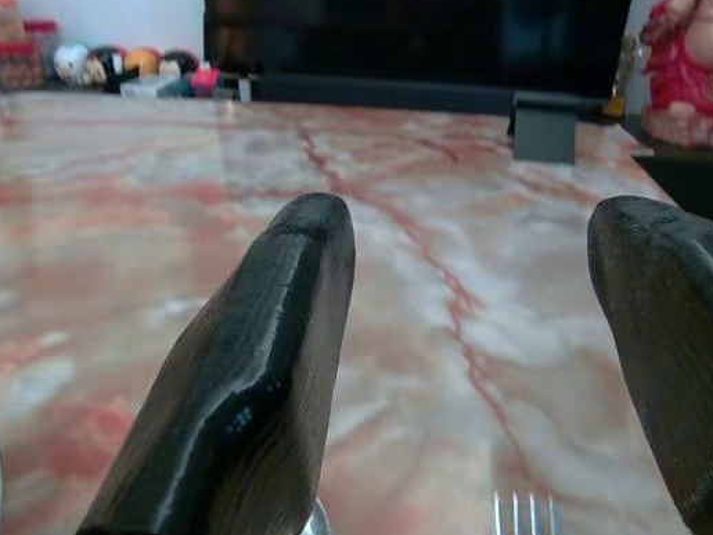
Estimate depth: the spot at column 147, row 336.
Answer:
The distance between the lens and the spot at column 147, row 336 is 0.338 meters.
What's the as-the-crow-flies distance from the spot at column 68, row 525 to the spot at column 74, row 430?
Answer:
In the real scene, the spot at column 68, row 525 and the spot at column 74, row 430 are separated by 0.058 meters, point to point.
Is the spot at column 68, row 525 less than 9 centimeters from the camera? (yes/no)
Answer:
No.
